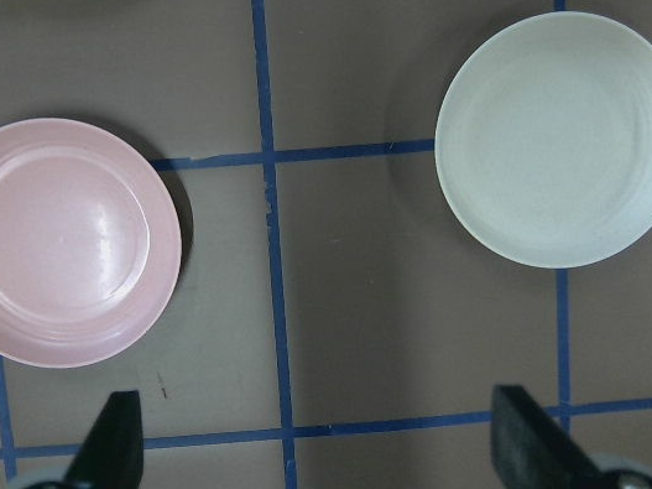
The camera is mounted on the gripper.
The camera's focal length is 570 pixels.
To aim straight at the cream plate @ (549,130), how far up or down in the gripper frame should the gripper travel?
up 7.6 cm
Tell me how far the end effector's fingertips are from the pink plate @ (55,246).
37.9 cm
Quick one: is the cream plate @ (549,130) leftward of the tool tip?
no
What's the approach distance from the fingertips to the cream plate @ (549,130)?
32.0 cm
